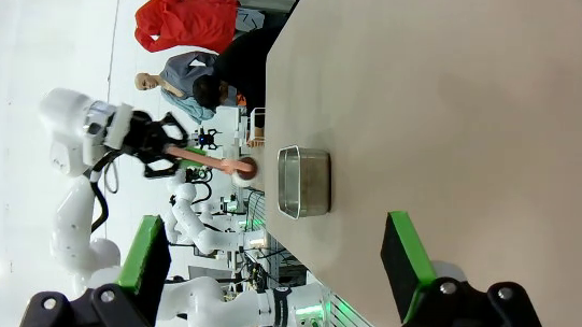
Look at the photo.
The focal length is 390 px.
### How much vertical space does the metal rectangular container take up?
5.7 cm

